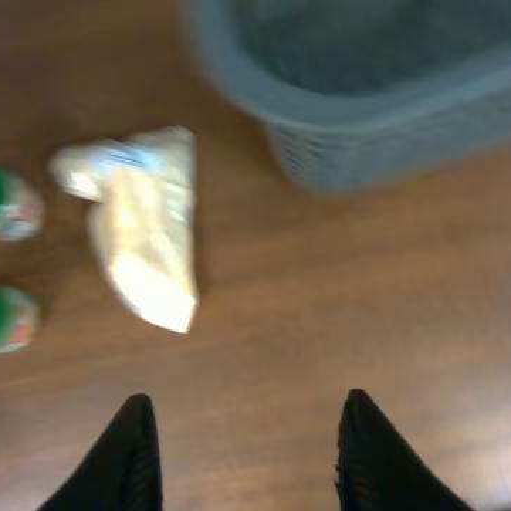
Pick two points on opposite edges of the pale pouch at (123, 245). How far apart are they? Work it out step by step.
Real span ≈ 15.7 cm
Endpoints: (122, 142), (125, 303)
Span in the image = √((125 - 122)² + (303 - 142)²) = 161 px
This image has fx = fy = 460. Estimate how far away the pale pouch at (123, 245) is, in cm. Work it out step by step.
Distance from the camera = focal length × real span / span in the image = 460 × 15.7 / 161 = 44.9 cm
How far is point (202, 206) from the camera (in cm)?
48.7
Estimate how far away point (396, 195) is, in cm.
48.3
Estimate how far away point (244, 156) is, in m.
0.496
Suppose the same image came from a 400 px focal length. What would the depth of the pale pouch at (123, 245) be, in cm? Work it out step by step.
Distance from the camera = focal length × real span / span in the image = 400 × 15.7 / 161 = 39.0 cm
